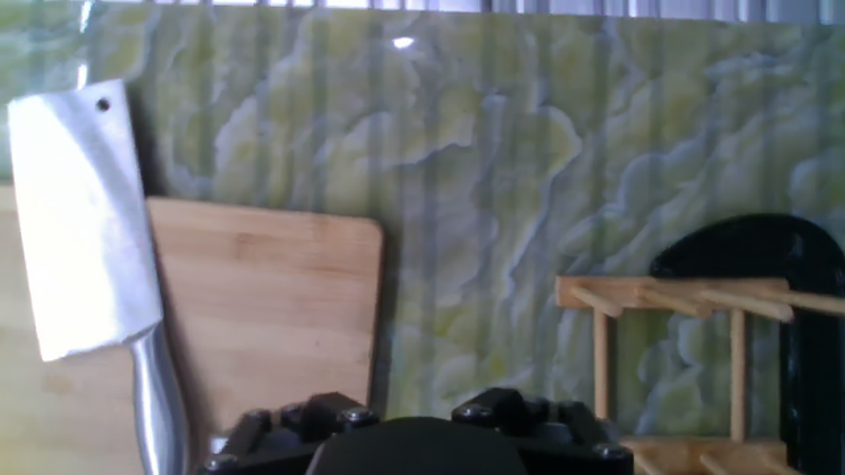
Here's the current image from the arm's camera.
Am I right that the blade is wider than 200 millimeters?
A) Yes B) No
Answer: B) No
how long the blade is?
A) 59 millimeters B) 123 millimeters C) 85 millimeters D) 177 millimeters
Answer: D) 177 millimeters
